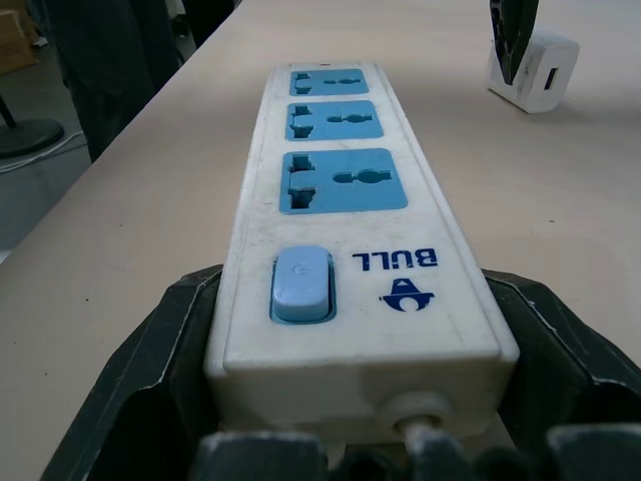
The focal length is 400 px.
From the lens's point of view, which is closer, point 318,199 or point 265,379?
point 265,379

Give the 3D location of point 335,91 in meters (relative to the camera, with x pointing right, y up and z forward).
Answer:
(0.008, 0.059, 0.158)

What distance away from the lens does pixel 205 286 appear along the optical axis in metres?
0.076

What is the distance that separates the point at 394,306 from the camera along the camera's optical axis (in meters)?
0.070

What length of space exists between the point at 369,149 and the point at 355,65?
0.281ft

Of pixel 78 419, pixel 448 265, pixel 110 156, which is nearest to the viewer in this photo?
pixel 78 419

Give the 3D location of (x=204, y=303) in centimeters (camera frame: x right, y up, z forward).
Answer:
(-2.0, -1.1, 7.2)

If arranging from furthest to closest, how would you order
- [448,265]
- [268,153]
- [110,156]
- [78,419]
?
[110,156] > [268,153] > [448,265] > [78,419]

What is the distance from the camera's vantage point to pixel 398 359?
64 millimetres

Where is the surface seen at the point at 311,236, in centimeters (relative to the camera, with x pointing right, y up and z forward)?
(-0.1, 0.1, 8.4)

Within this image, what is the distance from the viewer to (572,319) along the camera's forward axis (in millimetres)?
64

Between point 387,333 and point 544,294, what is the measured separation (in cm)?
2.9

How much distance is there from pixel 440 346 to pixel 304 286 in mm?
25

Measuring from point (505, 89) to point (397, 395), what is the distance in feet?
0.716

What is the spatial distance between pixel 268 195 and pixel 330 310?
0.132 ft

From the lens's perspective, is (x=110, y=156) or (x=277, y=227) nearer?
(x=277, y=227)

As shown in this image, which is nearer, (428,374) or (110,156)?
(428,374)

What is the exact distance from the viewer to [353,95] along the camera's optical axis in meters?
0.154

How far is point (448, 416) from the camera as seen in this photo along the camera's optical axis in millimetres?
68

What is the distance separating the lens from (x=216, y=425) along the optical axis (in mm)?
67

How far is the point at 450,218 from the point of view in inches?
3.48

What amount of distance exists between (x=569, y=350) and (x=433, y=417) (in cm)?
2.4

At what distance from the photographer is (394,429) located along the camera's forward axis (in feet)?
0.230
